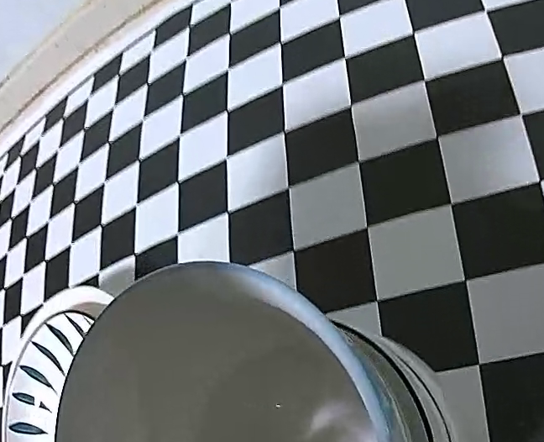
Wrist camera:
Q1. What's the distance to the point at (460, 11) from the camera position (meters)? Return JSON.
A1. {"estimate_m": 0.265}

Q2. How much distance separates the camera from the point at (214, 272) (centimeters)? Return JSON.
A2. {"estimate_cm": 12.9}

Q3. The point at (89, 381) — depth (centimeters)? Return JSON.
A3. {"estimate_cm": 14.8}

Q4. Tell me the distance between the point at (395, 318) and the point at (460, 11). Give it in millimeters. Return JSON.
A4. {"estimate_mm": 178}

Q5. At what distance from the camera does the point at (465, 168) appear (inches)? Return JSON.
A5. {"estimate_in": 9.1}

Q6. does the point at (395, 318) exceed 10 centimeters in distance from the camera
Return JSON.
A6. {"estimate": true}

